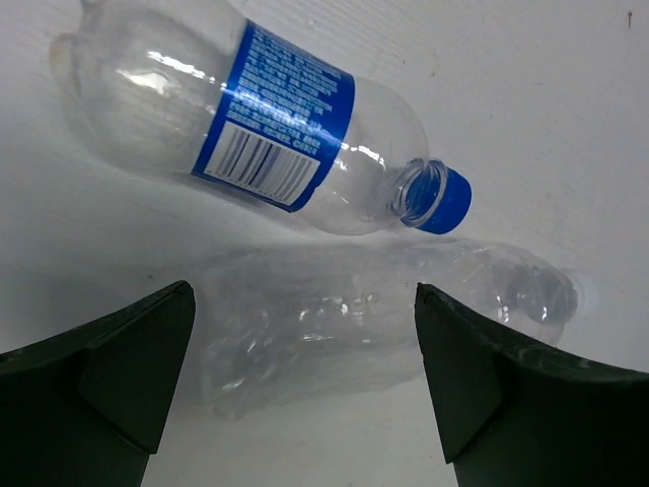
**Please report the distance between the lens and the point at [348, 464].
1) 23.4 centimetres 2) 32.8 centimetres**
1

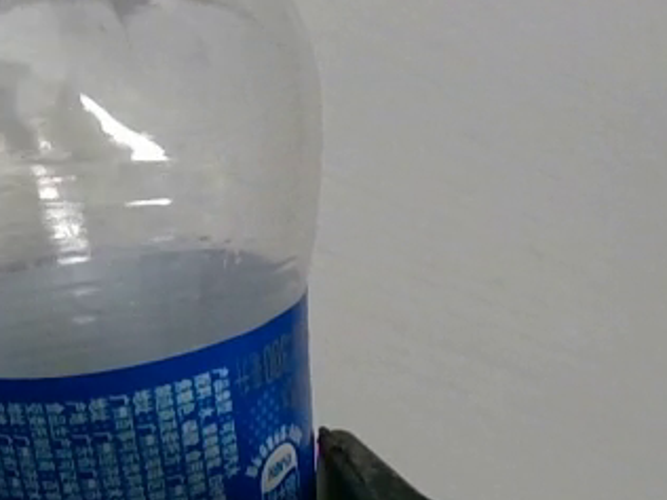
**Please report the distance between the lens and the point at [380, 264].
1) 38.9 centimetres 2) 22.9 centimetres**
2

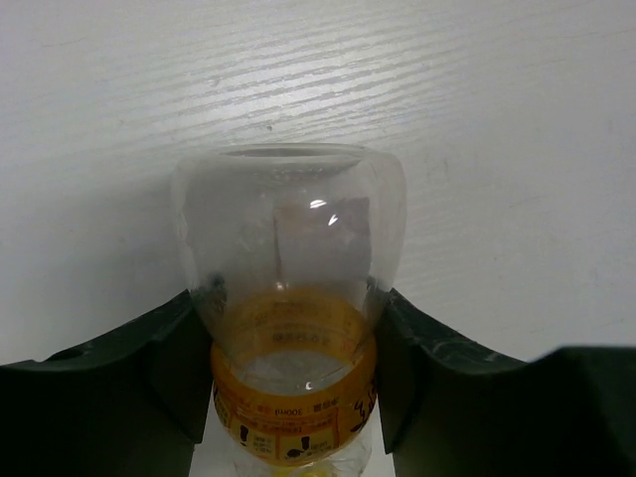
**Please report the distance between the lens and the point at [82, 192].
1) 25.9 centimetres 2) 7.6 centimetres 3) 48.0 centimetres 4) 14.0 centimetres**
4

